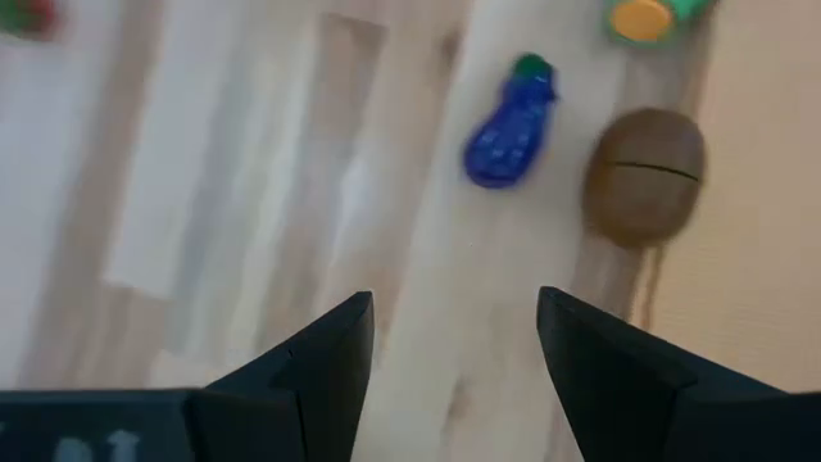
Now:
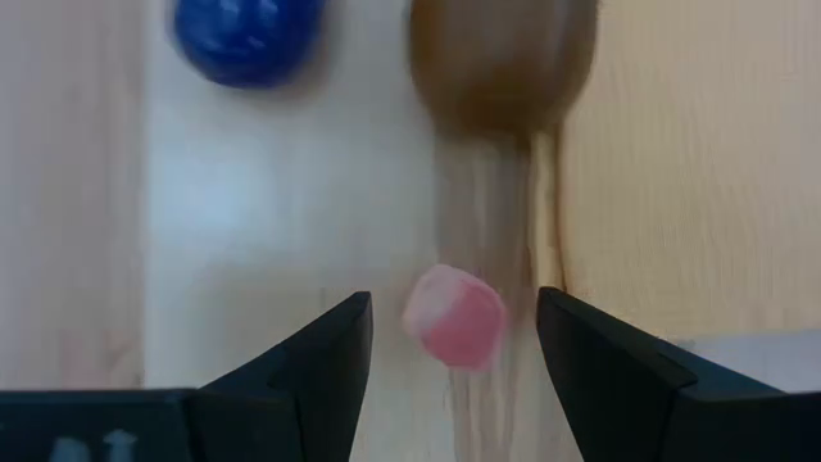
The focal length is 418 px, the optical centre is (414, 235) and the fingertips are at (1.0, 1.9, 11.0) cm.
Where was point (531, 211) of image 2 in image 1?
[634, 289]
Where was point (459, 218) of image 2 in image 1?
[587, 284]
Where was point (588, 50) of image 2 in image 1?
[688, 212]
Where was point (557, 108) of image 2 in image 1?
[664, 238]
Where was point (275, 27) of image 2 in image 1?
[516, 163]
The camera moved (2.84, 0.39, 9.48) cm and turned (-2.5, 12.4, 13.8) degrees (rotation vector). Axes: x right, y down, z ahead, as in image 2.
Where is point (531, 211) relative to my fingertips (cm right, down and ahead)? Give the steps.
In image 1: (634, 289)
Lens distortion: small
Without the rotation = (634, 289) rotated by (2.5, -12.4, -13.8) degrees = (533, 228)
Shift in y = 228 - 211 = 17 px
Pixels from centre = 228 - 235 = -7 px
Depth = (focal length * move down - pixels from centre * move ahead) / shift = (418 * 0.39 - (-7) * 9.48) / 17 = (163.02 - (-66.36)) / 17 = 229.38 / 17 = 13.5 cm
Right of the camera = (x - centre x) * depth / focal length = (531 - 414) * 13.5 / 418 = 3.8 cm
Down from the camera = (y - centre y) * depth / focal length = (211 - 235) * 13.5 / 418 = -0.8 cm
From the fingertips = (right, down, depth) - fingertips = (3.8, -0.8, 13.5) - (1.0, 1.9, 11.0) = (2.8, -2.7, 2.5) cm
Between the fingers? no
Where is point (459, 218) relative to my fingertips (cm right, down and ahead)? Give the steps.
In image 1: (587, 284)
Lens distortion: small
Without the rotation = (587, 284) rotated by (2.5, -12.4, -13.8) degrees = (493, 234)
Shift in x = 493 - 459 = 34 px
Pixels from centre = 493 - 414 = 79 px
Depth = (focal length * move right - pixels from centre * move ahead) / shift = (418 * 2.84 - 79 * 9.48) / 34 = (1187.12 - 748.92) / 34 = 438.2 / 34 = 12.9 cm
Right of the camera = (x - centre x) * depth / focal length = (459 - 414) * 12.9 / 418 = 1.4 cm
Down from the camera = (y - centre y) * depth / focal length = (218 - 235) * 12.9 / 418 = -0.5 cm
From the fingertips = (right, down, depth) - fingertips = (1.4, -0.5, 12.9) - (1.0, 1.9, 11.0) = (0.4, -2.4, 1.9) cm
Between the fingers? no
